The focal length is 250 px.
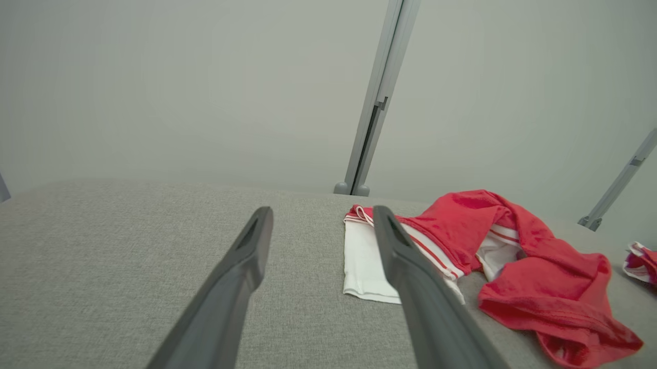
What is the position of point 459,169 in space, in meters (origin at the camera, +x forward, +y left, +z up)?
(0.795, -0.414, 0.083)

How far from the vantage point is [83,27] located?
0.49m

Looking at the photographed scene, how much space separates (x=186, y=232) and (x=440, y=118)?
687 millimetres

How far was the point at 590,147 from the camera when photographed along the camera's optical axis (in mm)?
808

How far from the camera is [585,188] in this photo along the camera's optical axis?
895mm

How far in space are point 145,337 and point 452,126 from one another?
790 mm

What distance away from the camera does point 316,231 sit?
1.036 feet

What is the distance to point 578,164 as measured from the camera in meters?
0.84

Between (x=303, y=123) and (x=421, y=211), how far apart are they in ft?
1.28

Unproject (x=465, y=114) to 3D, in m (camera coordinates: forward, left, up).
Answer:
(0.706, -0.385, 0.229)

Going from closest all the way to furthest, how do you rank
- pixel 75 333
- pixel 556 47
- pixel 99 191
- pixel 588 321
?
pixel 75 333 → pixel 588 321 → pixel 99 191 → pixel 556 47

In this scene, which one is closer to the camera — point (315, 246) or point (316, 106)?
point (315, 246)

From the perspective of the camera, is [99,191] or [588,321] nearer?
[588,321]

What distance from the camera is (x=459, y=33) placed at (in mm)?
601

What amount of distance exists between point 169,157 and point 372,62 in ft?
1.90

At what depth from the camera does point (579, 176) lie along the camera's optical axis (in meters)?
0.86

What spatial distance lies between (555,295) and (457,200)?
133mm

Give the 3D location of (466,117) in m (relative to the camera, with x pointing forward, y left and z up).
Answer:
(0.711, -0.390, 0.223)

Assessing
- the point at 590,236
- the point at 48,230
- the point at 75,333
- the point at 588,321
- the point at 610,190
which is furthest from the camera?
the point at 610,190

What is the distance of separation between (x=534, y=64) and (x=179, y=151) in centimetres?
97.4

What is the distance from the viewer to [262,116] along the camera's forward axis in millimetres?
640

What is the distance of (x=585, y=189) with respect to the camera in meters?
0.90

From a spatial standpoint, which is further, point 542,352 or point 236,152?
point 236,152
